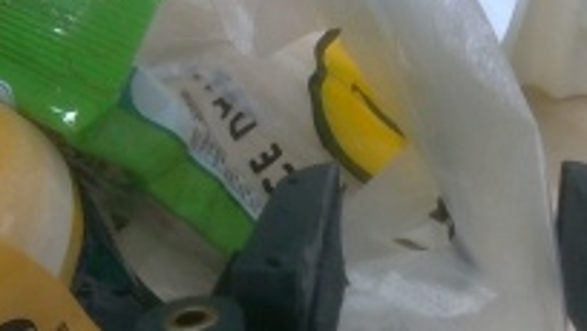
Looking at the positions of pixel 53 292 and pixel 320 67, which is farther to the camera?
pixel 320 67

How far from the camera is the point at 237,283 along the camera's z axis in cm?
7.2

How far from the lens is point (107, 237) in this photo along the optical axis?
13.5cm

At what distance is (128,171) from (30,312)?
36 millimetres

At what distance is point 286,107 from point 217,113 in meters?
0.03

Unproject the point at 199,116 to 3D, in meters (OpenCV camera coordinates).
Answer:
(-0.040, -0.021, 0.285)

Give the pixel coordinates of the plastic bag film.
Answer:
(461, 128)

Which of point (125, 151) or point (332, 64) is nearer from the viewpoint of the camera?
point (125, 151)

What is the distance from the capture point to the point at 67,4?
0.12 m

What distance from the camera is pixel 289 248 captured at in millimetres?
77

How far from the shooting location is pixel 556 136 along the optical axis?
9.26 inches

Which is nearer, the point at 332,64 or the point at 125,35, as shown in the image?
the point at 125,35

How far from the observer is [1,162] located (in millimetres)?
106

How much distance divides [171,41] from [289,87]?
63mm

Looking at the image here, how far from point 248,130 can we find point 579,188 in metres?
0.20

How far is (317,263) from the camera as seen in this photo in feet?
0.26

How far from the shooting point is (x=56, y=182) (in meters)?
0.11

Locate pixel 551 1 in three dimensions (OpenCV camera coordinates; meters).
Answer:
(0.085, -0.054, 0.197)
